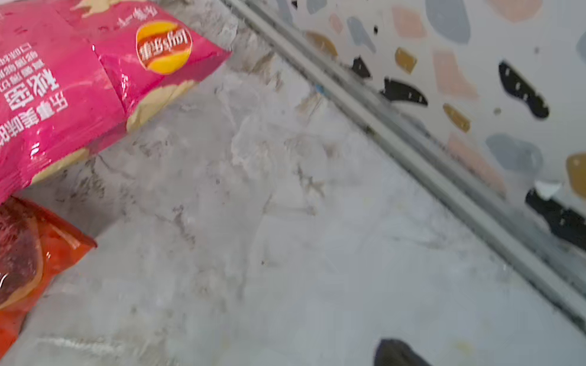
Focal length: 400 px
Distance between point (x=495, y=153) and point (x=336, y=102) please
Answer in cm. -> 12.6 centimetres
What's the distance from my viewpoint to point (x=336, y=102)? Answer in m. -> 0.380 metres
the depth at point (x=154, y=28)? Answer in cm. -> 25.9 centimetres
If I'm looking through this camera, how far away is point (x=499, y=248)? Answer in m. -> 0.322 metres
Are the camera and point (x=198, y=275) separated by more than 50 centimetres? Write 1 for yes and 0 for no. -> 0
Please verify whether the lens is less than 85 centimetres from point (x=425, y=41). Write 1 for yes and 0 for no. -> 1
